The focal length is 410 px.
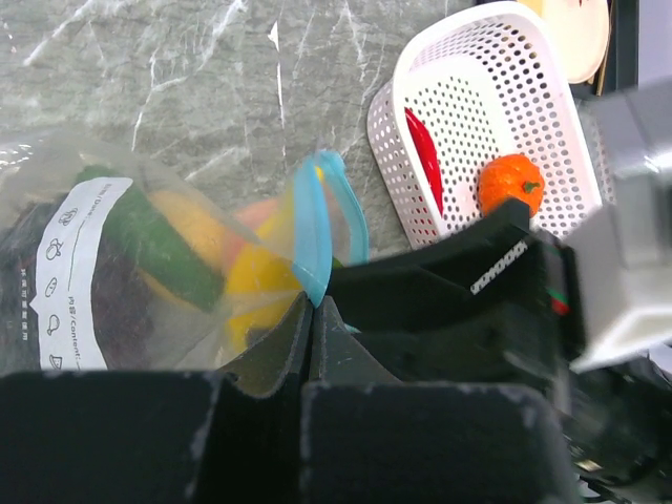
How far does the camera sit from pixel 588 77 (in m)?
0.585

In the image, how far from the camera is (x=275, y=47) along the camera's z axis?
377 mm

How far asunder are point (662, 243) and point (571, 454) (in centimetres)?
9.0

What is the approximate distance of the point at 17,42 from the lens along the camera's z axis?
28.7cm

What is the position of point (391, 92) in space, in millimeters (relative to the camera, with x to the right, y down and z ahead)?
(47, -134, 339)

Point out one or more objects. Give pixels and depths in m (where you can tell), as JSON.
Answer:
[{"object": "orange tomato", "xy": [511, 182], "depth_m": 0.456}, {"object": "white basket", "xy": [473, 84], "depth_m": 0.489}, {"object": "teal zipper", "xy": [311, 239]}, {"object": "red chili", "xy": [423, 158]}]

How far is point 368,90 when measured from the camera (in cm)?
42.5

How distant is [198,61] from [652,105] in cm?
33.4

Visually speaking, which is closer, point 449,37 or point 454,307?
point 454,307

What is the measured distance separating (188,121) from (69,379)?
0.347 meters

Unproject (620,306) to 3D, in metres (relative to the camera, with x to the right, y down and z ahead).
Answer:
(0.080, 0.014, 0.114)

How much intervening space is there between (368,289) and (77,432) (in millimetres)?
162

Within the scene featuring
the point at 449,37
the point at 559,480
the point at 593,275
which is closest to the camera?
the point at 559,480

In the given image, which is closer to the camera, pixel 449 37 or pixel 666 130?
pixel 666 130

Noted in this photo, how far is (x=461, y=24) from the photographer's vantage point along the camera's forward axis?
14.44 inches

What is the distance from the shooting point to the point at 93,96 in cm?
30.9

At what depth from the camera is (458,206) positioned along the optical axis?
482 millimetres

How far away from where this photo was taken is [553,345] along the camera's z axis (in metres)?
0.117
